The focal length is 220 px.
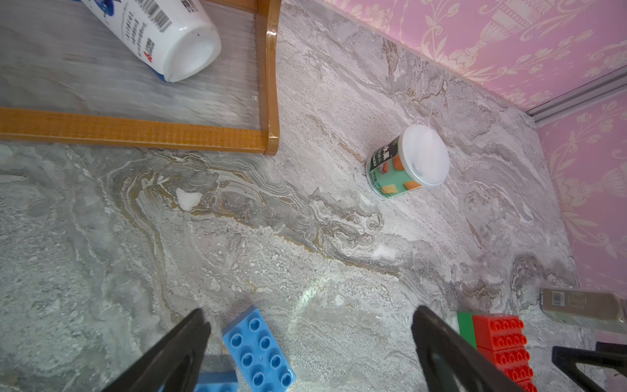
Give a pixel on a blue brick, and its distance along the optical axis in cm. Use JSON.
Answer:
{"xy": [258, 350], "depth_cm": 17.5}

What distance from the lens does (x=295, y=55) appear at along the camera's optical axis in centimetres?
29.3

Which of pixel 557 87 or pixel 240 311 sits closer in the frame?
pixel 240 311

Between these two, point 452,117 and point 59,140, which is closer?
point 59,140

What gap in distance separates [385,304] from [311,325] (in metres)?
0.094

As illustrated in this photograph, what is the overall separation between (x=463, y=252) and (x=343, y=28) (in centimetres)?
37.3

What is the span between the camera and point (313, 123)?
278 mm

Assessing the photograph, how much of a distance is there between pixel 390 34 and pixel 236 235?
44.0cm

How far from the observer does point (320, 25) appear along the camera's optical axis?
0.327 m

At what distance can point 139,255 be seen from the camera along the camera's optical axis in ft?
0.575

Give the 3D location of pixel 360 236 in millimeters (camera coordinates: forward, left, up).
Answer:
(264, -59, -49)

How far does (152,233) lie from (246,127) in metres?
0.128

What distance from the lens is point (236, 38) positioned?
258 mm

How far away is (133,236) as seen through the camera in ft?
0.581

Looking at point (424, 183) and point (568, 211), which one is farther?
point (568, 211)

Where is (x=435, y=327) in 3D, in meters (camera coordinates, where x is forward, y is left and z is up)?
(0.080, -0.045, -0.046)

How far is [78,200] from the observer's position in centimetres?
16.9

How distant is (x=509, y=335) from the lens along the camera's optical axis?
0.269 metres
